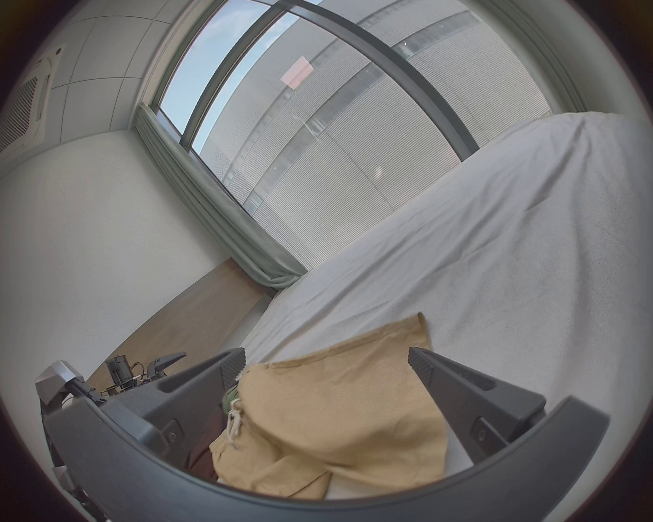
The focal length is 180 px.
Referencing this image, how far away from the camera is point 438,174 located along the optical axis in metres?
0.86

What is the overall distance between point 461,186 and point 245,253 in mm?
1301

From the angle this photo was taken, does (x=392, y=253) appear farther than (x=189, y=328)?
No

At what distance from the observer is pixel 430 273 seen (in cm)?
30.7

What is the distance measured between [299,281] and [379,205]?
723mm

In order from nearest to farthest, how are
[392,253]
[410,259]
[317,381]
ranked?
[317,381], [410,259], [392,253]

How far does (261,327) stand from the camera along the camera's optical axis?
903 millimetres

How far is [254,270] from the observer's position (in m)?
1.24

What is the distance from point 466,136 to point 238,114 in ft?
4.88

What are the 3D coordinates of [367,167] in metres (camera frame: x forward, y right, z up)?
(0.967, 0.252, 0.567)

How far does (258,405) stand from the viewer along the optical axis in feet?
0.85

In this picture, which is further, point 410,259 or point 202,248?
point 202,248

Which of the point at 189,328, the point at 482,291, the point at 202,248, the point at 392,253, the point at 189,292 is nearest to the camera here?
the point at 482,291

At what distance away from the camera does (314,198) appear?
3.767 feet

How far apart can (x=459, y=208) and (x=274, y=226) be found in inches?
47.47

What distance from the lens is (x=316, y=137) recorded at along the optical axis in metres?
0.96

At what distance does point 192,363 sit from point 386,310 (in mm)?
1026

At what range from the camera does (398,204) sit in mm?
1010

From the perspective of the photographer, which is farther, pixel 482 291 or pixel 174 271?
pixel 174 271

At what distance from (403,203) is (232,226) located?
1179mm

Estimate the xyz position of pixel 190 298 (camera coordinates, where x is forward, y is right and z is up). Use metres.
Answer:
(0.908, -0.837, -0.232)

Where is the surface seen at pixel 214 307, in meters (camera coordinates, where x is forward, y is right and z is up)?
(0.992, -0.716, -0.292)

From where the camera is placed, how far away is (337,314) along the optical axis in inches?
17.77
